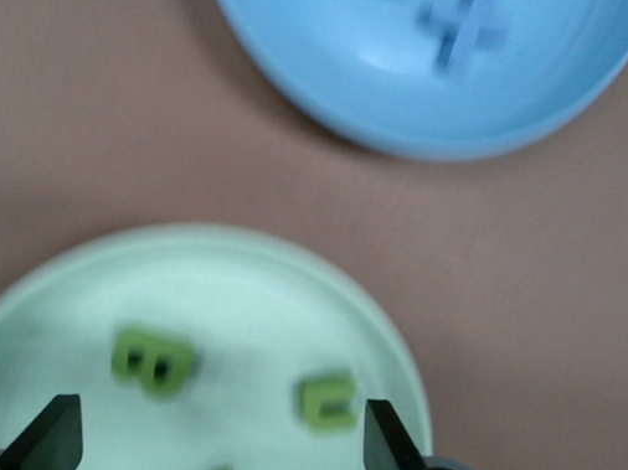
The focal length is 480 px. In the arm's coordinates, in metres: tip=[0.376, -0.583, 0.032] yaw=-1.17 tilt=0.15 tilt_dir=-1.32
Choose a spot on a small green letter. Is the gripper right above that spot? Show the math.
Small green letter: pixel (149, 357)
Going straight down, the gripper lands at: (216, 378)
Offset right in the image: about -0.027 m
Offset up in the image: about 0.013 m
Image right, in the arm's axes = (cos(yaw), sin(yaw)) = (cos(-1.17), sin(-1.17)) = (0.390, -0.921)
Image up, in the arm's axes = (-sin(yaw), cos(yaw)) = (0.921, 0.390)
Move = offset right * image right + offset up * image up = -0.027 * (0.390, -0.921) + 0.013 * (0.921, 0.390) = (0.001, 0.030) m
Goal = tip + move = (0.376, -0.583) + (0.001, 0.030) = (0.377, -0.553) m
Distance to move = sqrt(0.001^2 + 0.030^2) = 0.030 m
Lined up (within 0.02 m)? 0.030 >= 0.02, so no
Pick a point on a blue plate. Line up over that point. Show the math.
Blue plate: pixel (428, 47)
Going straight down, the gripper lands at: (216, 378)
Offset right in the image: about 0.094 m
Offset up in the image: about 0.138 m
Image right, in the arm's axes = (cos(yaw), sin(yaw)) = (cos(-1.17), sin(-1.17)) = (0.390, -0.921)
Image up, in the arm's axes = (-sin(yaw), cos(yaw)) = (0.921, 0.390)
Move = offset right * image right + offset up * image up = 0.094 * (0.390, -0.921) + 0.138 * (0.921, 0.390) = (0.164, -0.033) m
Goal = tip + move = (0.376, -0.583) + (0.164, -0.033) = (0.540, -0.616) m
Distance to move = sqrt(0.164^2 + (-0.033)^2) = 0.167 m
Lined up already (within 0.02 m)? 0.167 >= 0.02, so no
